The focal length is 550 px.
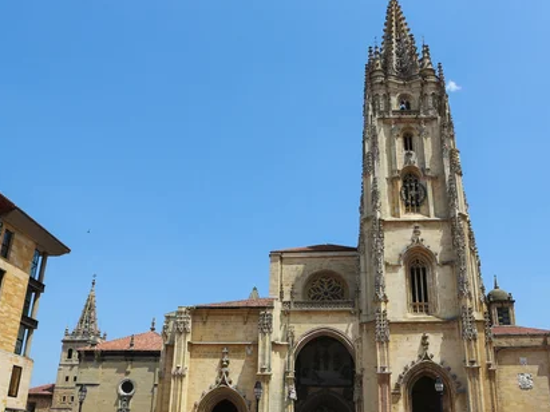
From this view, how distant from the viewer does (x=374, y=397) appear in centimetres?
3098

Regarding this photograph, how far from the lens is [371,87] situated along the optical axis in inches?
1634

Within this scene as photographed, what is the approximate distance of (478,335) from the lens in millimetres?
31367

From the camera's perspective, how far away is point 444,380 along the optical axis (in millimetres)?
31036

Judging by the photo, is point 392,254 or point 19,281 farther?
point 392,254

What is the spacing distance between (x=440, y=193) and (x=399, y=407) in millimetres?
14407

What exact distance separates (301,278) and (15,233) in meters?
18.7

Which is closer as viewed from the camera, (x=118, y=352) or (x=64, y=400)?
(x=118, y=352)

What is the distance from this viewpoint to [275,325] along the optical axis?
107ft

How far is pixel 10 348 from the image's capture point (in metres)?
27.1

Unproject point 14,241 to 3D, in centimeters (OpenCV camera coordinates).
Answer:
(-1298, 180, 2822)

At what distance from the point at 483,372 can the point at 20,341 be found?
2542cm

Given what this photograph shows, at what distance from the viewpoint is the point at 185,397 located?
1236 inches

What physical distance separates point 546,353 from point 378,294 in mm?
13877

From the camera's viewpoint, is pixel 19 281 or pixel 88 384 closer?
pixel 19 281

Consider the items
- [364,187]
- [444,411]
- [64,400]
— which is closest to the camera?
[444,411]

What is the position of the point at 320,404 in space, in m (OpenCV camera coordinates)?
(2.97, 12.90, 34.95)

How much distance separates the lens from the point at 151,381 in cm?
3729

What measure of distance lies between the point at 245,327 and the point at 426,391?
12051 millimetres

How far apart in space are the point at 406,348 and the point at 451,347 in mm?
2699

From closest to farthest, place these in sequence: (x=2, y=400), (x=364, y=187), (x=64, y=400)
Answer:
1. (x=2, y=400)
2. (x=364, y=187)
3. (x=64, y=400)

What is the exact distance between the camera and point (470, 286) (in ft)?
108

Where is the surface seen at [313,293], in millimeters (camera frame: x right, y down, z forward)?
(2812, 6299, 38935)
